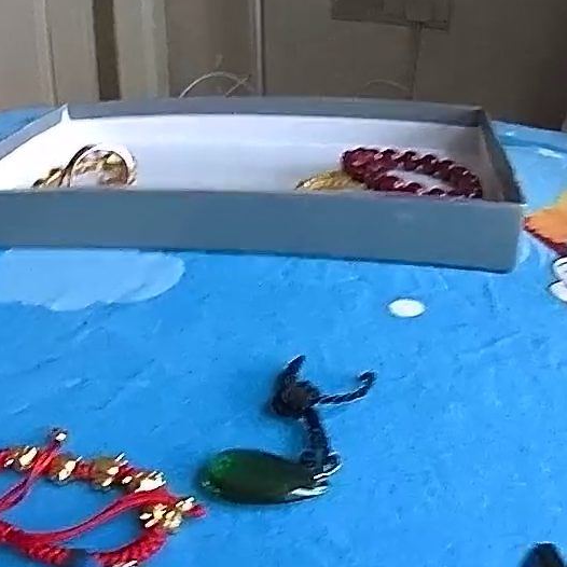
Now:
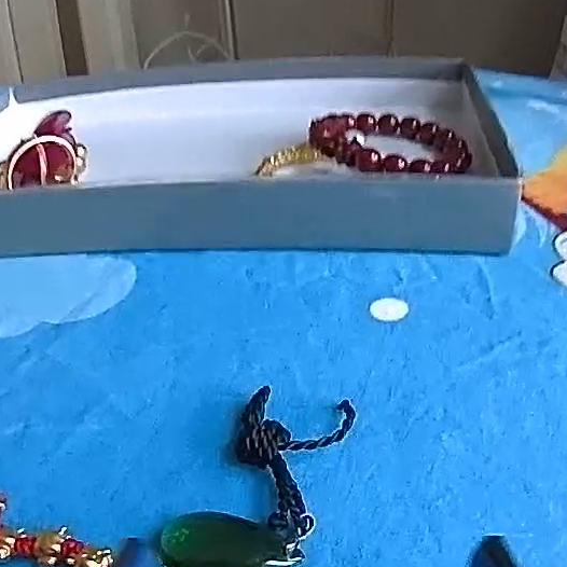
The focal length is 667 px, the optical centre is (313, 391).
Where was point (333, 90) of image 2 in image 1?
[361, 128]
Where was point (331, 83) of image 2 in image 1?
[359, 122]
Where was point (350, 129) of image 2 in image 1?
[377, 161]
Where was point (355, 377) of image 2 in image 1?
[375, 357]
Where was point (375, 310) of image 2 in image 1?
[394, 308]
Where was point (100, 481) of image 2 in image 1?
[152, 425]
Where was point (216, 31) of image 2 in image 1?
[246, 72]
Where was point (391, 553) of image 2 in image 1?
[404, 490]
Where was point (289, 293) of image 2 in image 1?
[319, 291]
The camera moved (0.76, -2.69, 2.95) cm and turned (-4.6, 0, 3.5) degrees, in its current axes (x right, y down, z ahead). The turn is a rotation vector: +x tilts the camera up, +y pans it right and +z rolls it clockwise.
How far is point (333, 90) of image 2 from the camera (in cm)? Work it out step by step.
In image 1: (361, 128)
Lens distortion: too large to triangulate
Estimated depth ≈ 36.0 cm
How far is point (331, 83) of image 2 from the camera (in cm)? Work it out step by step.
In image 1: (359, 122)
Lens distortion: too large to triangulate
Estimated depth ≈ 35.8 cm
